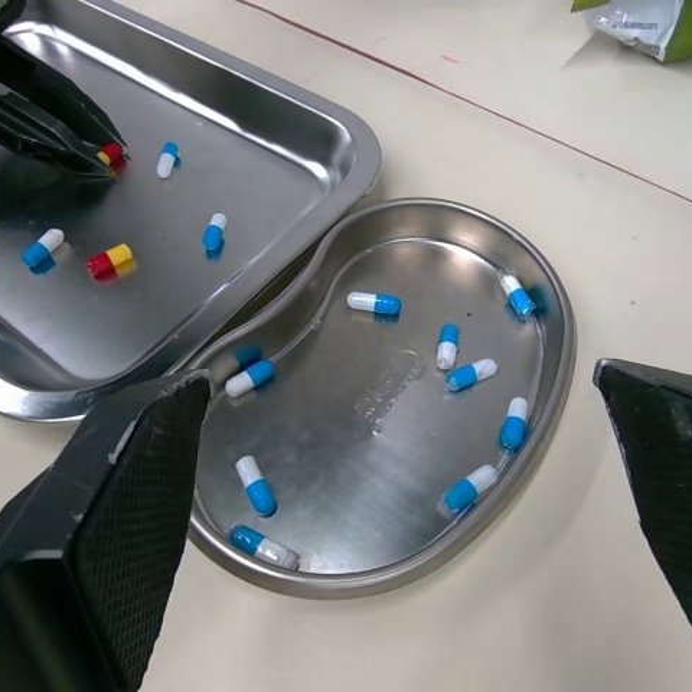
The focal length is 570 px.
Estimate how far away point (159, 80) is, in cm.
32.7
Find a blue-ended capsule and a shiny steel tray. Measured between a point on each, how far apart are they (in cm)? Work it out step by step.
Blue-ended capsule: pixel (260, 493), depth ~ 18.9 cm
Shiny steel tray: pixel (359, 438), depth ~ 20.7 cm
Gap in the image plane ~ 3.7 cm
Depth gap = 20.7 - 18.9 = 1.8 cm
Distance = sqrt(gap in the image plane**2 + depth gap**2) = sqrt(3.7**2 + 1.8**2) = 4.1 cm
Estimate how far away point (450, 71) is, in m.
0.339
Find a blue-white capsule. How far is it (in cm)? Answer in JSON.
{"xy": [516, 418], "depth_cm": 20.6}
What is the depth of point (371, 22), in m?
0.370
